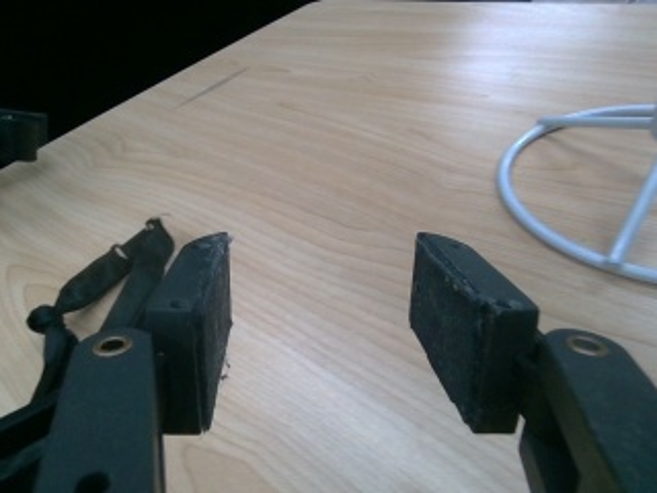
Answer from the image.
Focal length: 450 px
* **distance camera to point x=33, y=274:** 238 mm.
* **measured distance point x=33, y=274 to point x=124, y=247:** 64 mm.
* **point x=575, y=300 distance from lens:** 179 mm.
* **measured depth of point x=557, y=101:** 291 mm.
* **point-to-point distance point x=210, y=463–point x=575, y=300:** 148 mm.
